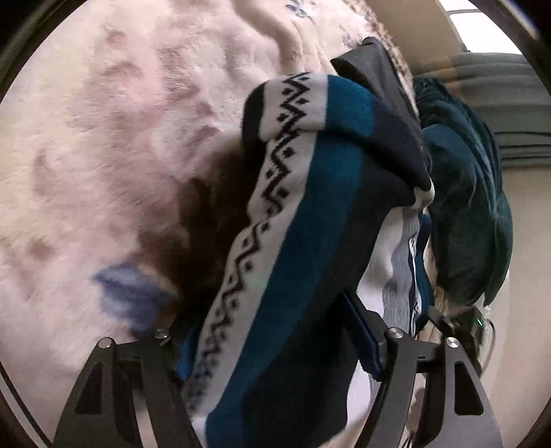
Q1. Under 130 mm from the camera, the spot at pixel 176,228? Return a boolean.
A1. true

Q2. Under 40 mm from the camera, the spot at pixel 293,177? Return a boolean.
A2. false

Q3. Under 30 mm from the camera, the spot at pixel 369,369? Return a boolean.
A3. false

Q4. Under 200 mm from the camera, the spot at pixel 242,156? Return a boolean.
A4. true

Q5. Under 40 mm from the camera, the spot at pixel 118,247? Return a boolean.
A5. false

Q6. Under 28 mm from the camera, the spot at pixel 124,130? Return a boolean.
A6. false

